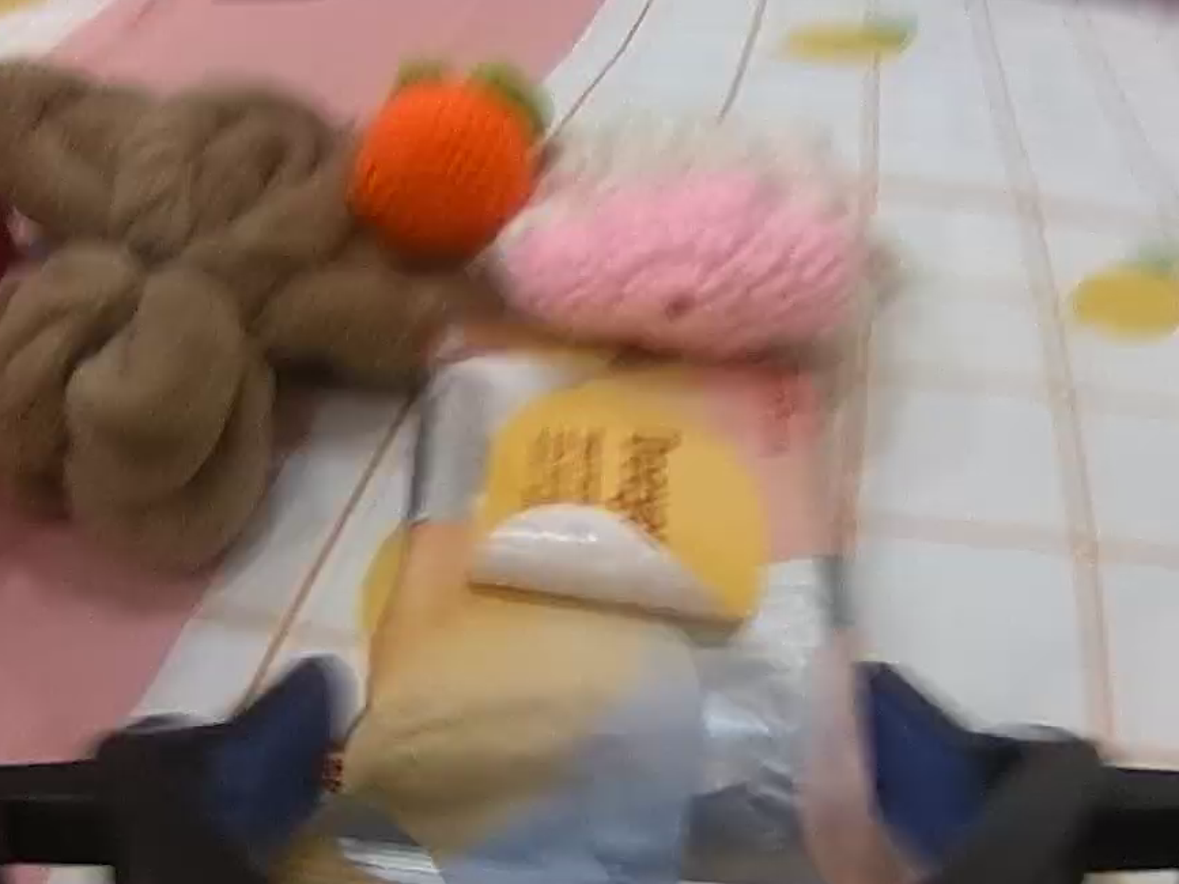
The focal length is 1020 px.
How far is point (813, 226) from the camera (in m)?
0.203
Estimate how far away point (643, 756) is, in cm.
11.2
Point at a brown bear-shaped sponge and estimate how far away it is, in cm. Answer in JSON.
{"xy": [204, 257], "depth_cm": 18.8}
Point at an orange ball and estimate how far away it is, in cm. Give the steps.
Position in the image: (446, 154)
Edge pixels: (379, 235), (504, 100)
Size in the image = √((504 - 379)² + (235 - 100)²) = 184 px
Physical size ≈ 4.1 cm
Depth = focal length × physical size / size in the image = 1020 × 4.1 / 184 = 22.7 cm
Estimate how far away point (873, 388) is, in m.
0.221
